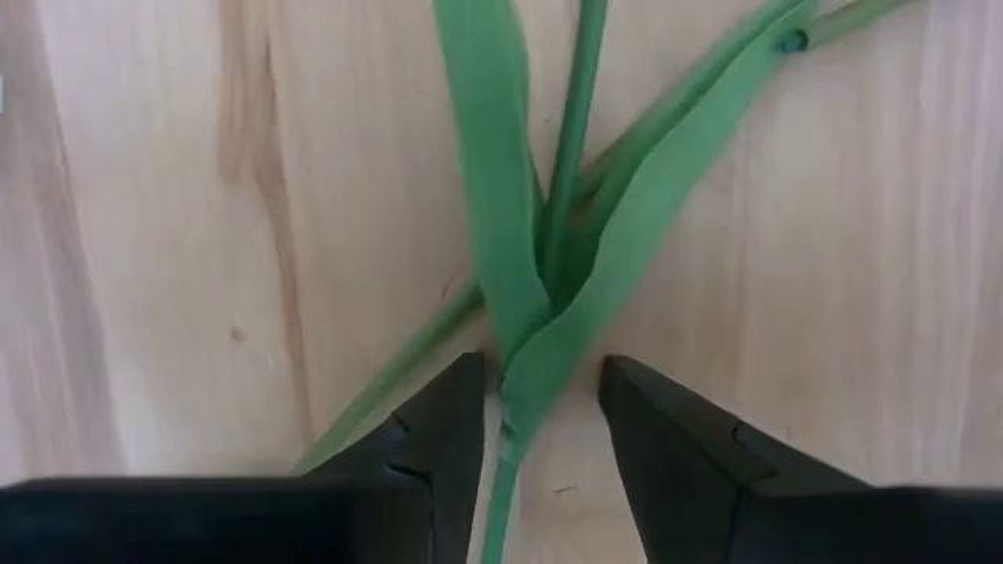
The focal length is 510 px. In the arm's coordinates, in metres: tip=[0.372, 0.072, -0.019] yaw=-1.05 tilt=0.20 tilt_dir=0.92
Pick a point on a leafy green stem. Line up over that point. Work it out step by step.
Leafy green stem: at (533, 336)
Where the gripper would land: (553, 371)
Gap right in the image ~ -0.004 m
Gap up in the image ~ 0.011 m
Image right, in the arm's axes = (cos(yaw), sin(yaw)) = (cos(-1.05), sin(-1.05)) = (0.498, -0.867)
Image up, in the arm's axes = (-sin(yaw), cos(yaw)) = (0.867, 0.498)
Move = gap right * image right + gap up * image up = -0.004 * (0.498, -0.867) + 0.011 * (0.867, 0.498) = (0.008, 0.009) m
New position = tip + move = (0.372, 0.072) + (0.008, 0.009) = (0.380, 0.081) m
Distance to move = sqrt(0.008**2 + 0.009**2) = 0.012 m
Already lined up (within 0.02 m)? 0.012 < 0.02, so yes
